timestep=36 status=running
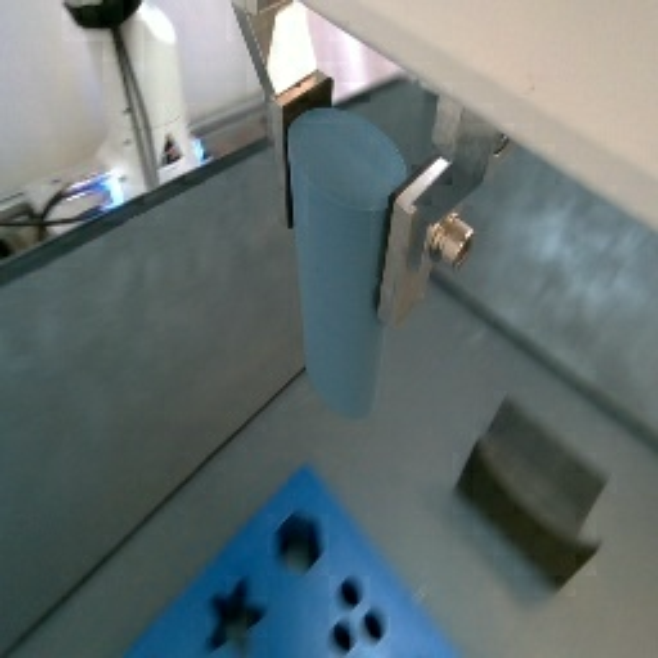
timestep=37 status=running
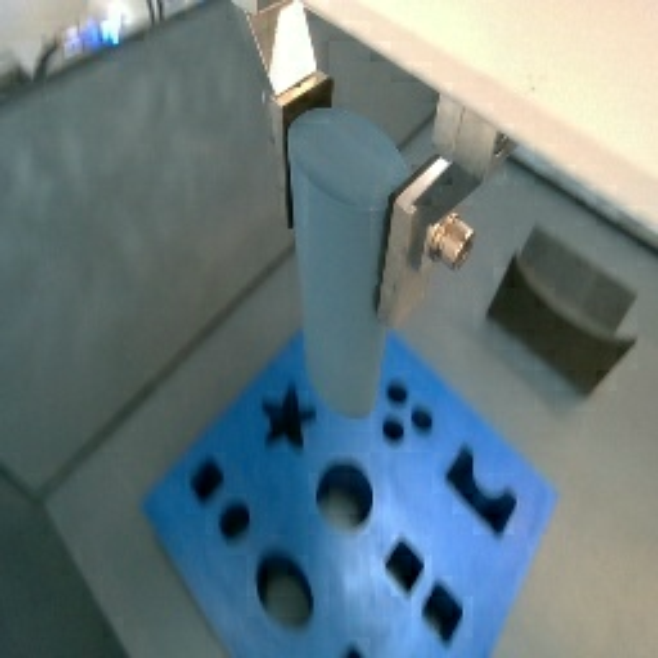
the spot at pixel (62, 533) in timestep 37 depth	32.9 centimeters
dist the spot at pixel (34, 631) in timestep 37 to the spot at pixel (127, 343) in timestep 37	18.7 centimeters
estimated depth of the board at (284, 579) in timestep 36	34.0 centimeters
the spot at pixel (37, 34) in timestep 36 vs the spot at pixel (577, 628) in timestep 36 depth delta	28.1 centimeters
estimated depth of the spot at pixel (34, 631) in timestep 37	24.0 centimeters
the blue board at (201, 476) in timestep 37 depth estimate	32.0 centimeters
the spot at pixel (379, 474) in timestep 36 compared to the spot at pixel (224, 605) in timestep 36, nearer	The spot at pixel (224, 605) in timestep 36
